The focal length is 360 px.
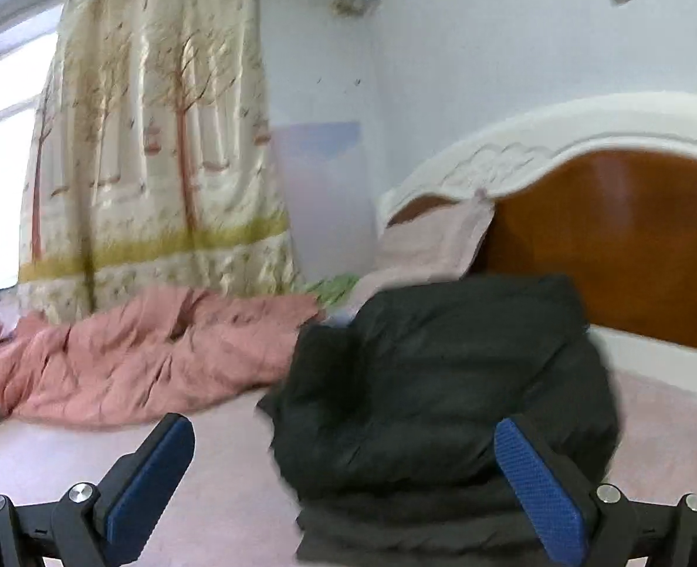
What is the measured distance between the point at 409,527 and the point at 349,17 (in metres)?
2.020

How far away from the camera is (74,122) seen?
1062 millimetres

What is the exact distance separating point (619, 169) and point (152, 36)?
1.685 m

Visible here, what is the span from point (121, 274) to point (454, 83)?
4.520 ft

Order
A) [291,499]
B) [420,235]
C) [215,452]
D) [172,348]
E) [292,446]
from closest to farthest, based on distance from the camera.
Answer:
[292,446], [291,499], [215,452], [172,348], [420,235]

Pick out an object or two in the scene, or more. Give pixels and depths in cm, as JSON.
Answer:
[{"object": "pillow", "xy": [433, 243], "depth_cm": 89.7}, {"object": "black padded jacket", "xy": [440, 385], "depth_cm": 23.9}, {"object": "pink bed sheet", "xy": [229, 560], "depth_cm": 25.9}, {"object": "crumpled pink quilt", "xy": [140, 355], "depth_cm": 71.7}]

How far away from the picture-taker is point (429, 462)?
21.1cm

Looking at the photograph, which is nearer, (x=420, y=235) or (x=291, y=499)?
(x=291, y=499)

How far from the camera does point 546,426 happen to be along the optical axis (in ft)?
0.612

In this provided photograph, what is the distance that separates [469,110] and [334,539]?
1.107 m

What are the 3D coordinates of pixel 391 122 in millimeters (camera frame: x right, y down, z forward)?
(187, -705, 1457)

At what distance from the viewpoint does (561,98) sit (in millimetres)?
636

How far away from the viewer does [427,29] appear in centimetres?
105.6

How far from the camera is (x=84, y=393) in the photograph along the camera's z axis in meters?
0.614

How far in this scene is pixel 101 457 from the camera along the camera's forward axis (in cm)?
45.6

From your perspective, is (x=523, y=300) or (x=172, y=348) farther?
(x=172, y=348)

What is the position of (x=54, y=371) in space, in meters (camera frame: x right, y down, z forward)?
(-0.726, 0.200, 0.648)

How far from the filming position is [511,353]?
239 millimetres
